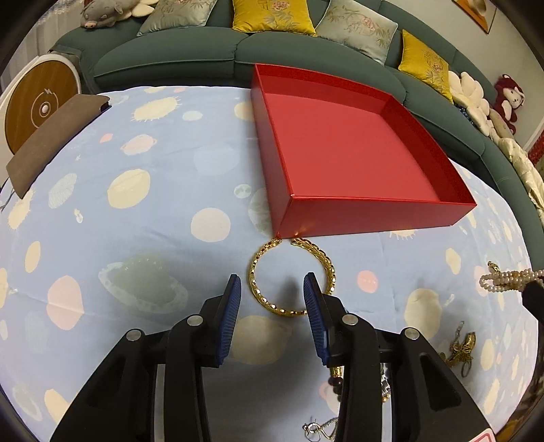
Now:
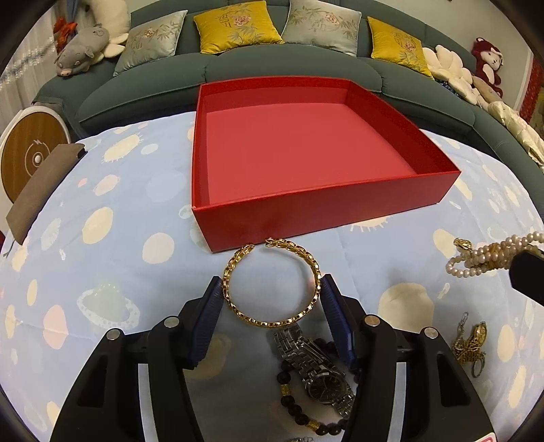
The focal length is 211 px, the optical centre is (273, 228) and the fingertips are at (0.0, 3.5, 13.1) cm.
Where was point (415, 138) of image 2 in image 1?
[442, 164]
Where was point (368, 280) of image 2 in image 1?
[400, 281]
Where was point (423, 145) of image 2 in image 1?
[448, 173]
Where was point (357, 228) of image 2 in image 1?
[394, 236]
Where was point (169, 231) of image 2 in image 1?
[223, 208]
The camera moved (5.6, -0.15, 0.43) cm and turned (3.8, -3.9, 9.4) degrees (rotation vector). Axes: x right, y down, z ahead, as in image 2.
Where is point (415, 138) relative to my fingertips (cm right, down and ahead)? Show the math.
Same point in image 1: (442, 164)
Lens distortion: too large to triangulate
Estimated depth ≈ 18.9 cm
Right of the camera ≈ 16.6 cm
Down from the camera ≈ -10.6 cm
From the fingertips = (right, down, depth) − fingertips = (16.6, -10.6, 18.9) − (0.0, 3.5, 13.1) = (16.6, -14.1, 5.8) cm
Is that point where the fingertips would close? no
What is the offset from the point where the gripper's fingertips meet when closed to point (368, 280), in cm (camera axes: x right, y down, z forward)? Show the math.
Same point in image 1: (400, 281)
Lens distortion: too large to triangulate
Estimated depth ≈ 13.7 cm
Right of the camera ≈ 6.8 cm
Down from the camera ≈ 3.7 cm
From the fingertips = (right, down, depth) − fingertips = (6.8, 3.7, 13.7) − (0.0, 3.5, 13.1) = (6.8, 0.2, 0.6) cm
Is that point where the fingertips would close? no
